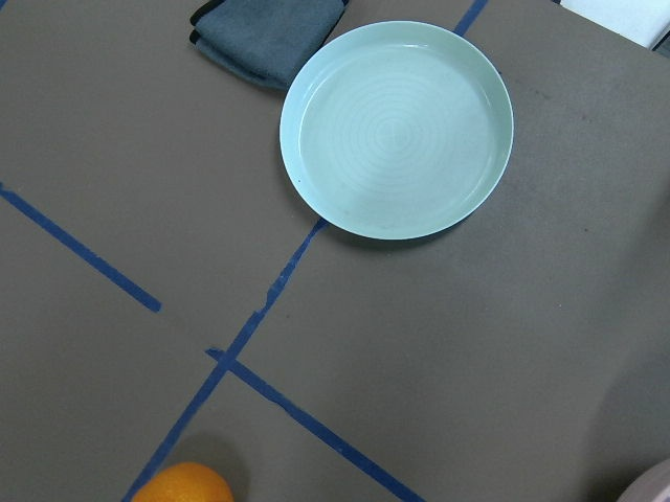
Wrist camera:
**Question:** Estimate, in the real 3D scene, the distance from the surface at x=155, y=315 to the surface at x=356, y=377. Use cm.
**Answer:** 17.4

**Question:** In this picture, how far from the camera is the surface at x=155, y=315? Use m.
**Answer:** 0.403

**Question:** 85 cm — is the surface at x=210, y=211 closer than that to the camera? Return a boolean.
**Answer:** True

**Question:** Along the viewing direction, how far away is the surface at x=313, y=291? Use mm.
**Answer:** 391

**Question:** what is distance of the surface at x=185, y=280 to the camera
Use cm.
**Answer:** 40.5

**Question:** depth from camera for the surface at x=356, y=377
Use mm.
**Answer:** 375

